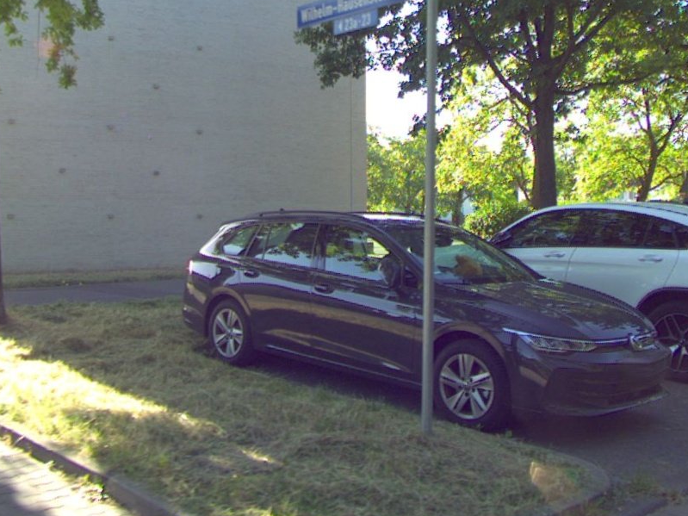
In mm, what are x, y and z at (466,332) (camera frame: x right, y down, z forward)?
(903, 539, 6706)

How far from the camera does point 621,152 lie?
39117mm

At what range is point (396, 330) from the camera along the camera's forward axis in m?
6.74

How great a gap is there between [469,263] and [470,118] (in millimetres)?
22663

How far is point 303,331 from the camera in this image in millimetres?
7388

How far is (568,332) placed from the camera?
19.8ft

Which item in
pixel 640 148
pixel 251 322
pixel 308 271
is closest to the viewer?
pixel 308 271

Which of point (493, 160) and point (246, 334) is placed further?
point (493, 160)

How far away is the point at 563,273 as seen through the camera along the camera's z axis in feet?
24.5

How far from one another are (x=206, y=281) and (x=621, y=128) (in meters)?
33.4

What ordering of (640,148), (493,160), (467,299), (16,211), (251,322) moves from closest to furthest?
(467,299) → (251,322) → (16,211) → (493,160) → (640,148)

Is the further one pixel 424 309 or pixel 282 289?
pixel 282 289

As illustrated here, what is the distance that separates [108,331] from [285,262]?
7.04ft

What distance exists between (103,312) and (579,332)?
5858 mm

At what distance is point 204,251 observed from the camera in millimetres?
8506

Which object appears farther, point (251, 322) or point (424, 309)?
point (251, 322)

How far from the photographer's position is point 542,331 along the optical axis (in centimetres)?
609

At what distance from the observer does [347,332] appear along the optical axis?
23.2 ft

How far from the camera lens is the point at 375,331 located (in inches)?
268

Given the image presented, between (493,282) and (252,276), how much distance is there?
7.71 feet

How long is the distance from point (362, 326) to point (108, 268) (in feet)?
49.9

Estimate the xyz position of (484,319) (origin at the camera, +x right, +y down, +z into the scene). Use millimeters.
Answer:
(959, 406, 6204)

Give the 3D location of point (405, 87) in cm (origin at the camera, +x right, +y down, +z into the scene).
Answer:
(122, -334, 1755)
